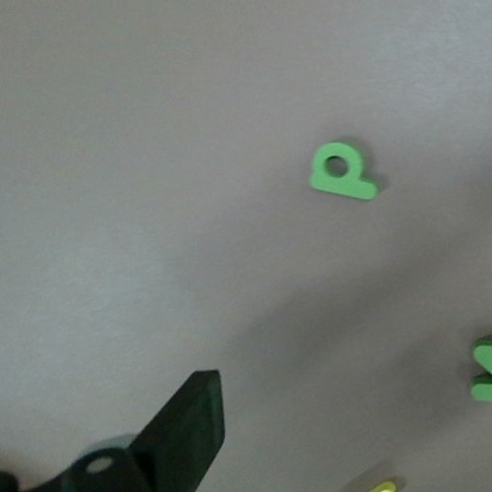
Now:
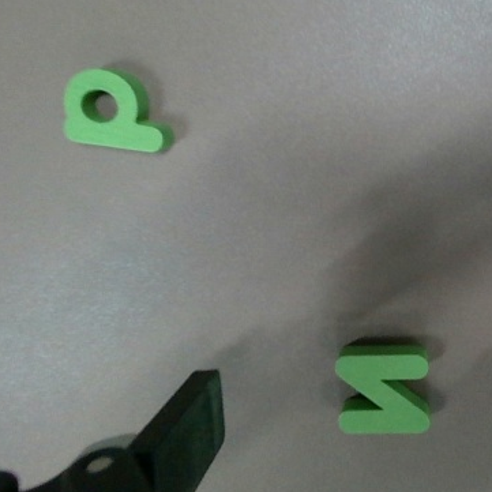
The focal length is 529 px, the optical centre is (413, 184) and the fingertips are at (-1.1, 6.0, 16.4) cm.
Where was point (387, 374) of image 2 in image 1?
out of view
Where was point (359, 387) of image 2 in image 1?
[488, 368]
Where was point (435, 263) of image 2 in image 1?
out of view
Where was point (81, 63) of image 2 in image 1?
[325, 138]
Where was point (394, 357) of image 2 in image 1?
out of view
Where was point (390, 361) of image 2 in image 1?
out of view
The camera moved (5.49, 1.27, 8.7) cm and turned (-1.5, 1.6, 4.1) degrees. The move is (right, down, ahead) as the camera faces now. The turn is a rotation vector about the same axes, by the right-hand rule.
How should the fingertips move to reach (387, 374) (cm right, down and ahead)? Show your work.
In image 1: out of view, so can't triangulate
Depth ≈ 17.8 cm
Right of the camera = (x - centre x) · depth / focal length = (387 - 413) · 17.8 / 529 = -0.9 cm
Down from the camera = (y - centre y) · depth / focal length = (374 - 184) · 17.8 / 529 = 6.4 cm
Offset = (right, down, depth) - fingertips = (-0.9, 6.4, 17.8) - (-1.1, 6.0, 16.4) = (0.2, 0.4, 1.4) cm
Between the fingers? maybe
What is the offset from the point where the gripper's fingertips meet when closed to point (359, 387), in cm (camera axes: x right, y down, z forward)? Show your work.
In image 1: (488, 368)
Lens distortion: small
Without the rotation = (488, 368) rotated by (1.5, -1.6, -4.1) degrees = (485, 347)
Shift in x = 485 - 359 = 126 px
Pixels from centre = 485 - 413 = 72 px
Depth = (focal length · move right - pixels from centre · move ahead) / shift = (529 · 5.49 - 72 · 8.7) / 126 = (2904.21 - 626.4) / 126 = 2277.81 / 126 = 18.1 cm
Right of the camera = (x - centre x) · depth / focal length = (359 - 413) · 18.1 / 529 = -1.8 cm
Down from the camera = (y - centre y) · depth / focal length = (387 - 184) · 18.1 / 529 = 6.9 cm
Offset = (right, down, depth) - fingertips = (-1.8, 6.9, 18.1) - (-1.1, 6.0, 16.4) = (-0.7, 0.9, 1.7) cm
Between the fingers? no
